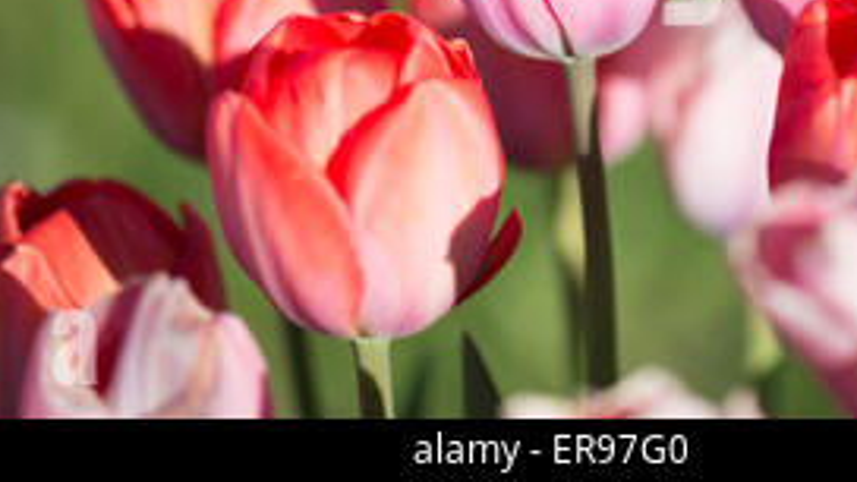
Query: Tell me how wide the tulip stem at pixel <593, 231> is. I need it in cm.
Result: 0.5 cm
Query: Could you estimate how far the tulip stem at pixel <593, 231> is from the camera?
[A] 105.1 cm [B] 199.1 cm [C] 55.5 cm
Result: C
